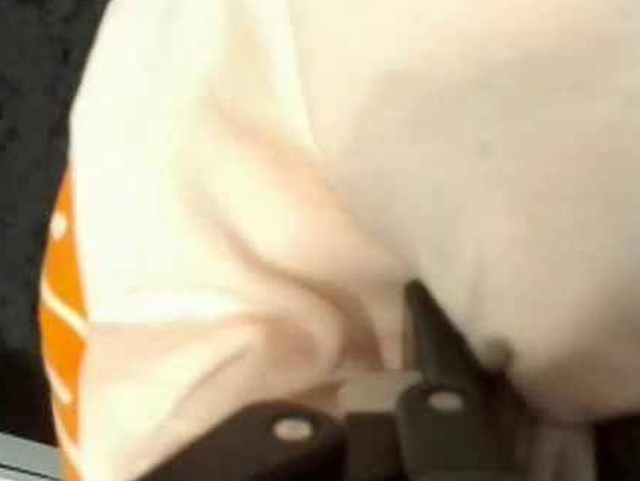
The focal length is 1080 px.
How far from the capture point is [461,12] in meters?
0.142

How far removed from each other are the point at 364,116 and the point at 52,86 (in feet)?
0.786

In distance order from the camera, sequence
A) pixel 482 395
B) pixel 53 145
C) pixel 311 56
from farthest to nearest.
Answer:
pixel 53 145, pixel 311 56, pixel 482 395

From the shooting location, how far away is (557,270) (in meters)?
0.133

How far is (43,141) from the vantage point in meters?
0.371

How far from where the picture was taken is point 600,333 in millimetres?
132

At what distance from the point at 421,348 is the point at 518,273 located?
17 millimetres

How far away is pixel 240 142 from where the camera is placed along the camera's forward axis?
0.156 m

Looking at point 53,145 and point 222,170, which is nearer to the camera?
point 222,170

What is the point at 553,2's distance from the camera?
0.139m

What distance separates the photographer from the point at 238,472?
113 mm

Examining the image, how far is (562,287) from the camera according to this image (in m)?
0.133

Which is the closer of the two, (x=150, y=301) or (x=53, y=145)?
(x=150, y=301)

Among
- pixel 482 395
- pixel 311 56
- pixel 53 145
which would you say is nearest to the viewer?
pixel 482 395

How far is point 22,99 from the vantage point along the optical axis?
1.197ft

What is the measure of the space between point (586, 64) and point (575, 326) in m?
0.033

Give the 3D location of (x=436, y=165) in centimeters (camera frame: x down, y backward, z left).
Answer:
(-1.0, -14.1, -1.5)

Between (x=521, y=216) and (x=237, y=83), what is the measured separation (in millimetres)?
46

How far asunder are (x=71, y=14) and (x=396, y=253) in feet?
0.766

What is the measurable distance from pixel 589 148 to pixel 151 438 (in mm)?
72

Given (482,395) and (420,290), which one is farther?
(420,290)

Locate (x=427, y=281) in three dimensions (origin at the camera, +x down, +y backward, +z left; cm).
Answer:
(0.5, -14.4, -1.4)

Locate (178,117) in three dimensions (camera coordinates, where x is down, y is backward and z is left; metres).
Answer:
(-0.018, -0.159, 0.021)
